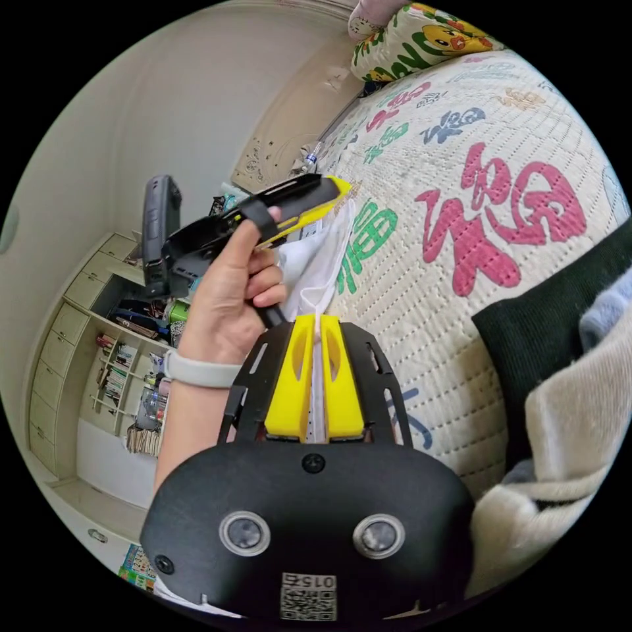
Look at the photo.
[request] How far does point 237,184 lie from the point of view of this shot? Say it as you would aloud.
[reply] Two hundred one centimetres.
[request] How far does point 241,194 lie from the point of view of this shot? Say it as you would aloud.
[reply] Two hundred seven centimetres.
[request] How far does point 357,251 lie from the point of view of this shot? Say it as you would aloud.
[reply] Twenty-five centimetres.
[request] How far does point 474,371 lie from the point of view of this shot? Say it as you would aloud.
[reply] Eight centimetres.
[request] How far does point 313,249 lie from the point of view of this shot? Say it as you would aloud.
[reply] Forty centimetres.
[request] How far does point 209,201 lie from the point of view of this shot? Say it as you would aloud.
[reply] Two hundred sixteen centimetres.
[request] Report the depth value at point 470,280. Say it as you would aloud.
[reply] Ten centimetres.
